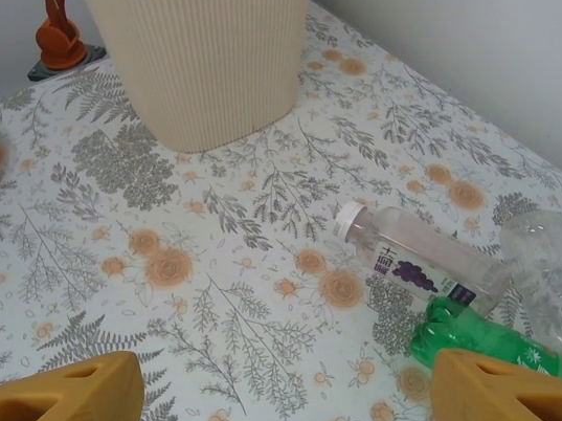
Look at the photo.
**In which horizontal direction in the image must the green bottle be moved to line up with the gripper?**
left

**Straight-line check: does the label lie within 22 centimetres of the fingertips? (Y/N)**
N.

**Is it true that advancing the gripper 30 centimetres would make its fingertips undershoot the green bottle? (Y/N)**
N.

